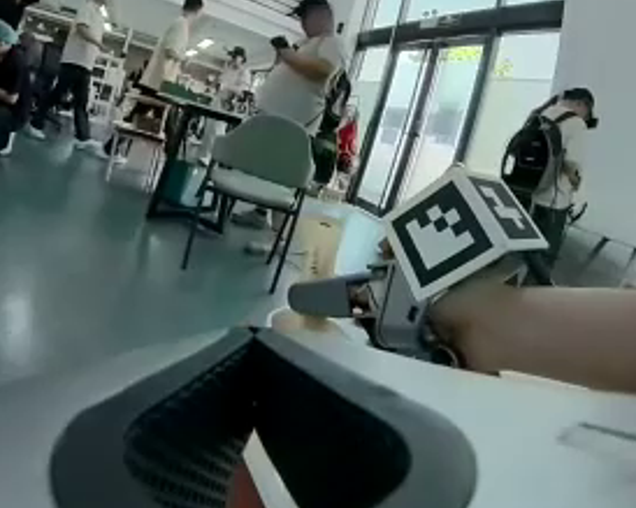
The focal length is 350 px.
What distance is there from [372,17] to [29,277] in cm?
588.9

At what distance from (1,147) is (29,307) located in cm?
179.2

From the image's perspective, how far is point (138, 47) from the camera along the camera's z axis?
595.1cm

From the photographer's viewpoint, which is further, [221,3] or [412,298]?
[221,3]

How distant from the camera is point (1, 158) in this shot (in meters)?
1.770

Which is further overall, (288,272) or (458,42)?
(458,42)

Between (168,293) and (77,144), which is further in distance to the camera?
(77,144)

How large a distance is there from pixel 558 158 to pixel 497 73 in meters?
2.252

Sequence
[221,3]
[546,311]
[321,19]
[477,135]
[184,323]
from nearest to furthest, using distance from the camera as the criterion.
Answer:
[546,311] < [184,323] < [321,19] < [477,135] < [221,3]

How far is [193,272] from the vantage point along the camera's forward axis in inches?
62.35

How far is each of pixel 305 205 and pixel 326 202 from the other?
0.631 metres

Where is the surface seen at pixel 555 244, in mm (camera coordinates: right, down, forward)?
(1281, 7, 1805)

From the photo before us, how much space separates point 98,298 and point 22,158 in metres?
1.810

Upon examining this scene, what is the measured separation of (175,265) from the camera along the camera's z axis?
1.574 m

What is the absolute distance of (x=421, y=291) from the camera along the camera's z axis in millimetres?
226

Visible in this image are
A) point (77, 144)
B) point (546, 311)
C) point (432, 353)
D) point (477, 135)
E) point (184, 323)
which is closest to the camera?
point (546, 311)

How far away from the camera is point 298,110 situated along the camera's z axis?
6.376 feet

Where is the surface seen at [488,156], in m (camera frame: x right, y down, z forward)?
(1.791, -0.923, 3.457)

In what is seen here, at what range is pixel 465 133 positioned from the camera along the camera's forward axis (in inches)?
143.05

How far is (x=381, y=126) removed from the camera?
4767 mm

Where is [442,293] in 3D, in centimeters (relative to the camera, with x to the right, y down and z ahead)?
(7.7, 2.6, 22.5)

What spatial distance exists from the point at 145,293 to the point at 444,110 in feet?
12.815

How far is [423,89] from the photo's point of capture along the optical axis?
13.491 ft
